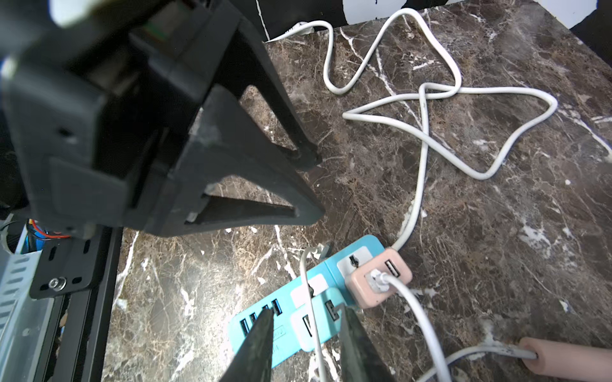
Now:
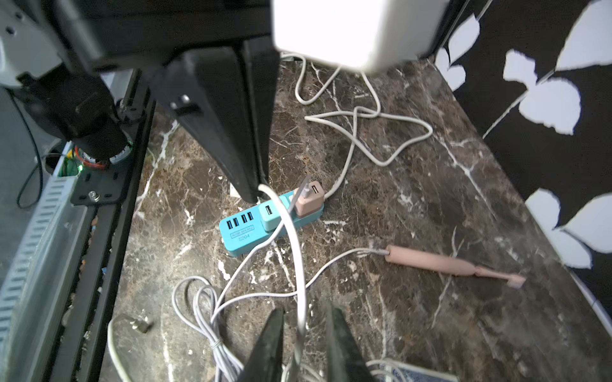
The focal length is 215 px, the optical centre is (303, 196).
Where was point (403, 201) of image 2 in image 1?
[531, 239]
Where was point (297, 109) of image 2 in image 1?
[330, 103]
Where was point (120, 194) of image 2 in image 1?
[92, 277]
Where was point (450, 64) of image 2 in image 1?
out of view
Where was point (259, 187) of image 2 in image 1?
moved
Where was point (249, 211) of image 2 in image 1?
[274, 298]
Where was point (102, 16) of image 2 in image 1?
moved
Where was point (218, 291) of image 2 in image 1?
out of view
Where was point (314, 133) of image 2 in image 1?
[359, 136]
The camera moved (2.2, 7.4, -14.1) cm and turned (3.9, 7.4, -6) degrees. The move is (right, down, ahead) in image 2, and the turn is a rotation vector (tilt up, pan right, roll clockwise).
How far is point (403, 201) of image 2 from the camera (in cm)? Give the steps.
Match in image 1: (531, 239)
Lens distortion: small
With the camera's turn undone = (531, 239) rotated by (-3.9, -7.4, 6) degrees = (477, 269)
Disparity in x = 477 - 403 = 74 px
Pixels from centre = 477 - 303 = 174 px
Depth = (focal length × move right - pixels from centre × move ahead) / disparity = (215 × 2.2 - 174 × (-14.1)) / 74 = (473 - (-2453.4)) / 74 = 2926.4 / 74 = 39.5 cm
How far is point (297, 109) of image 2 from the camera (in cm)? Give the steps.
Match in image 1: (330, 103)
Lens distortion: small, but non-square pixels can throw off triangulation
Estimated depth ≈ 47.4 cm
